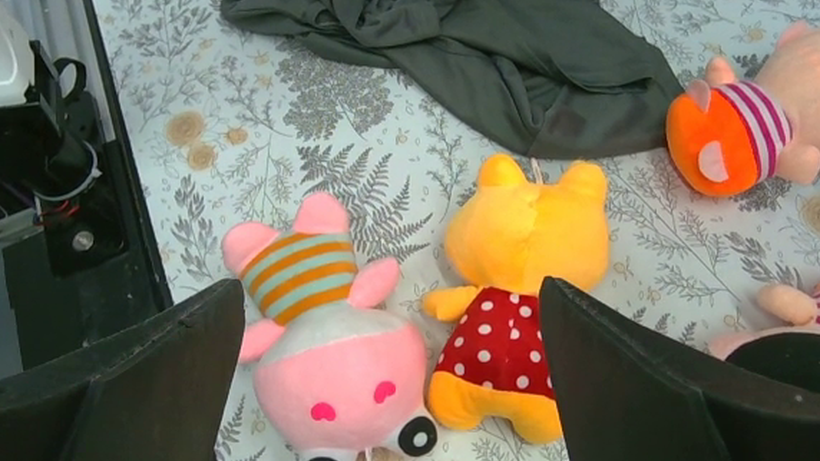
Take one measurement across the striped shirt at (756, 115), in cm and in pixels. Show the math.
Physical size ≈ 6.5 cm
Edges: (741, 81), (776, 158)
Size in the image = √((776 − 741)² + (158 − 81)²) = 85 px
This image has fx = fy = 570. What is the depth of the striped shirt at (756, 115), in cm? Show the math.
Depth = focal length × physical size / size in the image = 570 × 6.5 / 85 = 43.6 cm
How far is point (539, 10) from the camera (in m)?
0.538
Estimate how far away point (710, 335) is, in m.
0.424
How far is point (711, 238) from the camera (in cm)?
45.5
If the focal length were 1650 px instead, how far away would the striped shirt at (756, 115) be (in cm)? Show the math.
Depth = focal length × physical size / size in the image = 1650 × 6.5 / 85 = 126.2 cm
